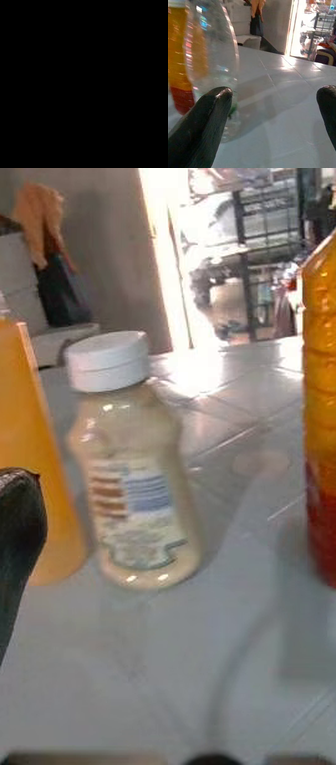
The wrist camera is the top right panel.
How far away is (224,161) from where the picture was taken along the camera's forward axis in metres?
0.194

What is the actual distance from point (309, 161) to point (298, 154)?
1.6 cm

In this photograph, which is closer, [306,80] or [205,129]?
[205,129]

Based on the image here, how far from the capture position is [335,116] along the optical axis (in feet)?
0.249

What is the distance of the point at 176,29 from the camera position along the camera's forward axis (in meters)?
0.187

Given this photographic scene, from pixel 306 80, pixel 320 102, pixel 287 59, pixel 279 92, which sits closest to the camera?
pixel 320 102

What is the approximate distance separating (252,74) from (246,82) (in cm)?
5.6

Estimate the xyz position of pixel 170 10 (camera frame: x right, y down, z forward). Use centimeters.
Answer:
(-10.7, -9.6, 18.9)

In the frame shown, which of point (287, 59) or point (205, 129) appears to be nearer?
point (205, 129)

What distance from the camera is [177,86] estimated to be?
230 millimetres

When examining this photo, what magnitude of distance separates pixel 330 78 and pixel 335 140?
427 millimetres

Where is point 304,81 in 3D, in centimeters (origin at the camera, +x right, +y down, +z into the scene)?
(16.1, -0.9, 42.1)

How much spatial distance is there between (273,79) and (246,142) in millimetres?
232

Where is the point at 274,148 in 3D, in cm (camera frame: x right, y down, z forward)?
(3.4, 9.9, 21.2)

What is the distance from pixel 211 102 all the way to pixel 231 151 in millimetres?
162

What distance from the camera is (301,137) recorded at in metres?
0.231

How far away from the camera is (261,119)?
26.9 centimetres

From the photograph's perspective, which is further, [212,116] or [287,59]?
[287,59]

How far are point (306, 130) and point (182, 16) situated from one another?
25.9 centimetres

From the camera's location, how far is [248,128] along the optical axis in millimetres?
248

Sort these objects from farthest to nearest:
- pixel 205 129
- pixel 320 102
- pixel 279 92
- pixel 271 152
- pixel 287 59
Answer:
pixel 287 59 > pixel 279 92 > pixel 271 152 > pixel 320 102 > pixel 205 129

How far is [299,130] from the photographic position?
0.244 metres

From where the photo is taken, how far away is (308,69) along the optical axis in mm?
510
